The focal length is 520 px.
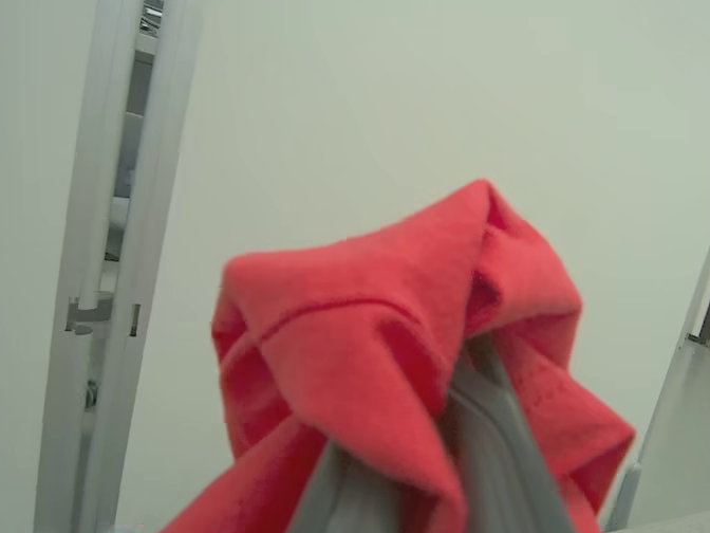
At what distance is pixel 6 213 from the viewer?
472 mm

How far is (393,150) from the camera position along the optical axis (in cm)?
58.7

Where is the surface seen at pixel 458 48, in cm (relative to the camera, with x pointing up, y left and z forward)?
(25.0, -11.8, 57.7)

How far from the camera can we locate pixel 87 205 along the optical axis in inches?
19.50

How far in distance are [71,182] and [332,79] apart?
0.263m

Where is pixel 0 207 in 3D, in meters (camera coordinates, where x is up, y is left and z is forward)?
(0.050, 0.301, 0.469)

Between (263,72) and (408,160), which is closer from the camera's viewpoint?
(263,72)

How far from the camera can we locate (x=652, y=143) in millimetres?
730

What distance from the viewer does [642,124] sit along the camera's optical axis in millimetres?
714

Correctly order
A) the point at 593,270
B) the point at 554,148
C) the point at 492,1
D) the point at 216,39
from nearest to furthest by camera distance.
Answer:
the point at 216,39, the point at 492,1, the point at 554,148, the point at 593,270

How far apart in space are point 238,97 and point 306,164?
0.094 metres

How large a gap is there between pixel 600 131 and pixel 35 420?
0.747m

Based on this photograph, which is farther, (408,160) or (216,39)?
(408,160)

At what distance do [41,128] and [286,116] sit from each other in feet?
0.699

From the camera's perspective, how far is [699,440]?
1800mm

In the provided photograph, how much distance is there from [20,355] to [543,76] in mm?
644

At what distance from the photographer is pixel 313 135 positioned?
1.805ft

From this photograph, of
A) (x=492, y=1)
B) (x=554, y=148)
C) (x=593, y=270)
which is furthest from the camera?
(x=593, y=270)

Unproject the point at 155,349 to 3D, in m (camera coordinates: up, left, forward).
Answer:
(-0.084, 0.200, 0.550)

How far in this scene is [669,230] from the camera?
80.0 cm

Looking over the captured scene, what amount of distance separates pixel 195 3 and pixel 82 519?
0.526 metres

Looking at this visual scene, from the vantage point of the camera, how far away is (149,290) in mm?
534

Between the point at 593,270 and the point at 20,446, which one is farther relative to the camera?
the point at 593,270
